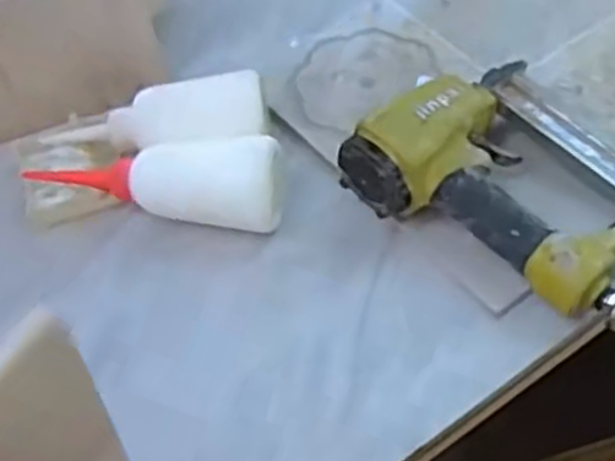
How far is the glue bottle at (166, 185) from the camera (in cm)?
61.0
